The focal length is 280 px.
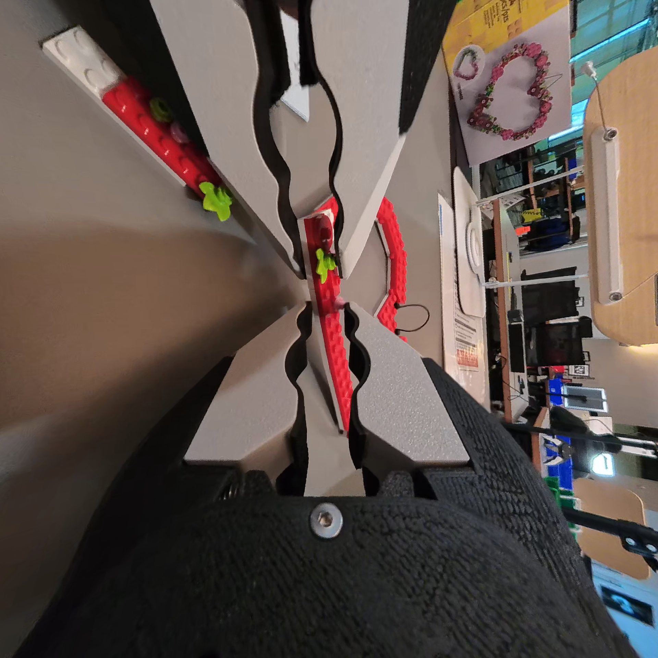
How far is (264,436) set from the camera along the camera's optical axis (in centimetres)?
6.9

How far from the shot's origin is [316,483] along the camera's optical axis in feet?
0.539

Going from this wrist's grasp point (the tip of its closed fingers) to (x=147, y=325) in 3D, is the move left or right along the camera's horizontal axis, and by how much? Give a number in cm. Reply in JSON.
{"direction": "left", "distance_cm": 6.7}

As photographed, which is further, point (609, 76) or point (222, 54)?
point (609, 76)

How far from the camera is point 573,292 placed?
7.390ft

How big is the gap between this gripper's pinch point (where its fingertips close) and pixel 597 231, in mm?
409

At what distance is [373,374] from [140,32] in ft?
0.378

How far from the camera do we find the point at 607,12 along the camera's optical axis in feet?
14.770

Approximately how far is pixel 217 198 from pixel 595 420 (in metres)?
4.766

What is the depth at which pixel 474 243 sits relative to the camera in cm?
44.4

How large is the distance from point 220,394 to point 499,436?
7.6 cm

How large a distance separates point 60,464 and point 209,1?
0.134 metres

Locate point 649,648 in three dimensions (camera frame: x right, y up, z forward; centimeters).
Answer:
(472.4, -470.9, 406.4)

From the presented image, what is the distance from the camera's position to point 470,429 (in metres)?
0.071

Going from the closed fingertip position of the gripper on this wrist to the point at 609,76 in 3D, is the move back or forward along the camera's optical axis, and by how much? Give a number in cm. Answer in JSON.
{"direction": "forward", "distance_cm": 16.2}

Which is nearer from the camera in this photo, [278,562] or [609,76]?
[278,562]

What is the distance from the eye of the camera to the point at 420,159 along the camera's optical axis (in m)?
0.322

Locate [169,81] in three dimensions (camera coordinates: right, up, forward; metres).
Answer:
(-0.047, 0.073, 0.081)

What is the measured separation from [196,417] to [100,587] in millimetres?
35

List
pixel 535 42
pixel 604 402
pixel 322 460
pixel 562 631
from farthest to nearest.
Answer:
pixel 604 402 → pixel 535 42 → pixel 322 460 → pixel 562 631

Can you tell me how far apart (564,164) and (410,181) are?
6.324 meters

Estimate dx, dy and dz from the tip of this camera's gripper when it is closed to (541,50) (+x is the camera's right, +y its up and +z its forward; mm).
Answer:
(285, 358, 215)

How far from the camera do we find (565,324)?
278.8 cm

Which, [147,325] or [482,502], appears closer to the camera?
[482,502]

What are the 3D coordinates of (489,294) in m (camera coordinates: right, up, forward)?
(0.946, 0.201, 1.627)

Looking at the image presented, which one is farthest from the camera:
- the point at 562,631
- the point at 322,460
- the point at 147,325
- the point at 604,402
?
the point at 604,402

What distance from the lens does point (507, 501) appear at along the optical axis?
0.185ft
